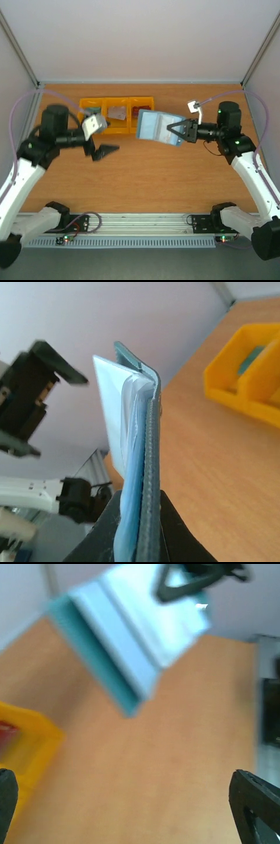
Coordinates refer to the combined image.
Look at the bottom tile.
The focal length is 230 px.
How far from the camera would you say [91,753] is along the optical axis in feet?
1.44

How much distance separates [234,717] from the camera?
0.52 metres

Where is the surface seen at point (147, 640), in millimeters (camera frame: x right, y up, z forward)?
(7, 55, 200)

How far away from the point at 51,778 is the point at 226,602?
26.39 inches

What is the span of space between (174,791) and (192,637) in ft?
0.92

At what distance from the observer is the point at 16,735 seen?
446 mm

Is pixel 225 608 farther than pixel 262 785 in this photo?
Yes

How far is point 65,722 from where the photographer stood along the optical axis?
0.48m

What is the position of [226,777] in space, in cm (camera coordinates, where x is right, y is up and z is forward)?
(15.7, -13.4, 43.0)

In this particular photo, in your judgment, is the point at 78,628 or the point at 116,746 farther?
the point at 116,746

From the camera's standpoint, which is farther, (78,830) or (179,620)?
(78,830)

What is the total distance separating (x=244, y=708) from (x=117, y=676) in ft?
1.46

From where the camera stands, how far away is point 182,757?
44.9 centimetres

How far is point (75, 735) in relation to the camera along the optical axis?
461mm

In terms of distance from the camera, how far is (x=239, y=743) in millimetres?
478

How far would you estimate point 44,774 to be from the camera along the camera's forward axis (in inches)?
15.94

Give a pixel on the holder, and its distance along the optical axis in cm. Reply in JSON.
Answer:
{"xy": [129, 640], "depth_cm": 18.3}

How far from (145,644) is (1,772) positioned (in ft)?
0.49
